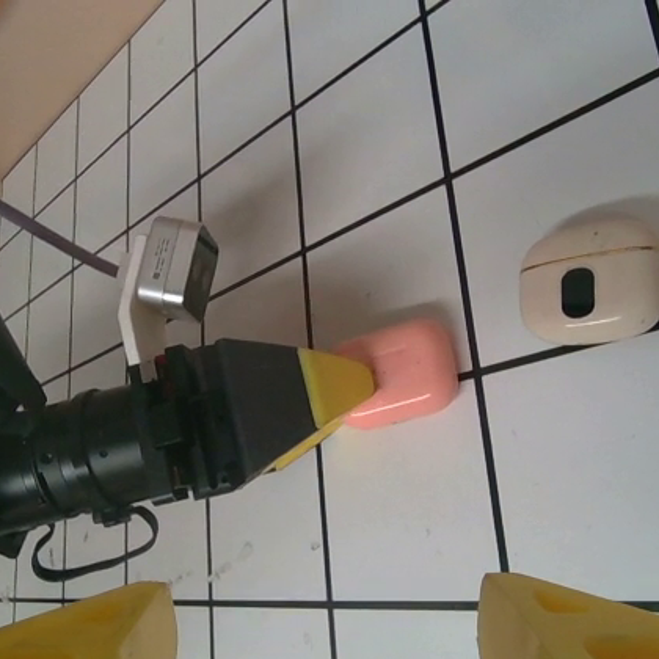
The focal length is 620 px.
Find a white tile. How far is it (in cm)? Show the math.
Location: (629, 463)
Opposite edges: (594, 349), (658, 598)
Apparent size = sqrt((658 - 594)^2 + (598 - 349)^2) = 257 px
Real size ≈ 9.4 cm
Distance = focal length * real size / apparent size = 620 * 9.4 / 257 = 22.7 cm
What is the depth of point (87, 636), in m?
0.073
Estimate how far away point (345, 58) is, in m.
0.370
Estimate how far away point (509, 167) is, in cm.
28.3
